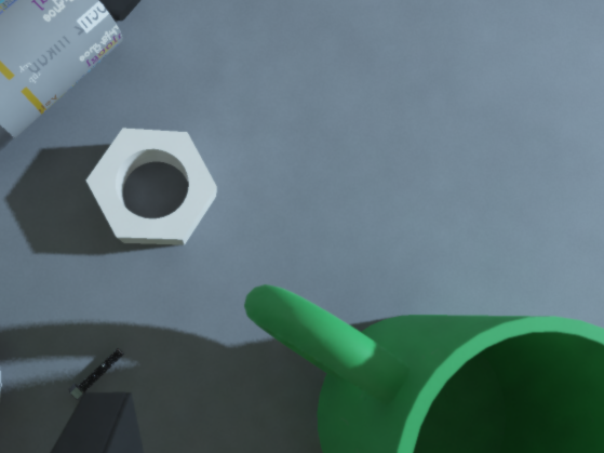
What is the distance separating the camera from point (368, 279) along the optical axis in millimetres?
218

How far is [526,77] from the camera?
0.774 ft

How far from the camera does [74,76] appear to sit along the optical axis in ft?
0.64

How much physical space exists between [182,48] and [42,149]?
5.5 centimetres

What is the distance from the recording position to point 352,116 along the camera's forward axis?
22.5 cm

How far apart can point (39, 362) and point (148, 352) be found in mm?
32

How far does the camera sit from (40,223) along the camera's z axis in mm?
206

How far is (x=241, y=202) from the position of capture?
0.707 ft

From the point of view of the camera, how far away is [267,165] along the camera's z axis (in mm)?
218

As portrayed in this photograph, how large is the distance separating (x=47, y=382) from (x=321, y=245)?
93 mm

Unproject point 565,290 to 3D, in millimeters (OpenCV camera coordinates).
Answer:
(92, 22, 228)

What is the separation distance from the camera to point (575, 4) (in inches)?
9.55

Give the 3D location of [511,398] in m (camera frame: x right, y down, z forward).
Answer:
(0.067, 0.055, 0.209)

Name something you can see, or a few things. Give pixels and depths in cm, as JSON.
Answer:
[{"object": "nut", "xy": [139, 154], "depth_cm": 19.9}, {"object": "bolt", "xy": [95, 375], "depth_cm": 20.0}, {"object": "mug", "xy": [483, 411], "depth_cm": 21.4}]
